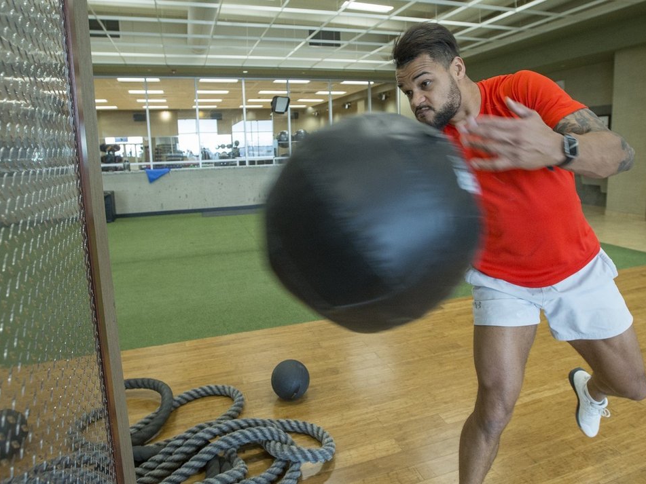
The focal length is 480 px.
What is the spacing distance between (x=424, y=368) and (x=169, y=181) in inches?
342

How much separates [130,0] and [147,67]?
3.71 m

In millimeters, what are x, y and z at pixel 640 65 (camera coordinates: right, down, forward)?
(4845, -2692, 7391)

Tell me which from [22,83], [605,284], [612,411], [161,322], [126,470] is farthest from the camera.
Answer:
[161,322]

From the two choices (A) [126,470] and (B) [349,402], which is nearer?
(A) [126,470]

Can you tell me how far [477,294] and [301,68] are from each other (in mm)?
10032

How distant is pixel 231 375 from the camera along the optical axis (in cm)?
260

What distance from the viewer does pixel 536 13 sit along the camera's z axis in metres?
7.15

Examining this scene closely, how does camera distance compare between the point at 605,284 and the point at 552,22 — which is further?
the point at 552,22

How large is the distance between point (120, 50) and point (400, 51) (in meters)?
8.74

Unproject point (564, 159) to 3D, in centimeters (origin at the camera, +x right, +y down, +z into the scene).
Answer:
(52, -18, 105)

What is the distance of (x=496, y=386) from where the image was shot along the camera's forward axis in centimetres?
143

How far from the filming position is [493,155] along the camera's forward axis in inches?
40.4

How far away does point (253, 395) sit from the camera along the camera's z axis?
7.84 feet

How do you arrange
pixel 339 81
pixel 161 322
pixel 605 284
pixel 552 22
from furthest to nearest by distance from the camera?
pixel 339 81 > pixel 552 22 > pixel 161 322 > pixel 605 284

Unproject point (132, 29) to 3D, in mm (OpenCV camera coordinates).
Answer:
(-3073, -3434, 7826)

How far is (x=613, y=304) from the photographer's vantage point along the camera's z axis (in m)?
1.51

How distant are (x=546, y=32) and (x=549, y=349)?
7084mm

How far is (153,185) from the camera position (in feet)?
33.0

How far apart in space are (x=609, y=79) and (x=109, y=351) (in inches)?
380

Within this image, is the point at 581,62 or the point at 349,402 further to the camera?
the point at 581,62

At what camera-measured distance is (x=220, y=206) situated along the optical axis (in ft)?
35.0

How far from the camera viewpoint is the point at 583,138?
3.77ft
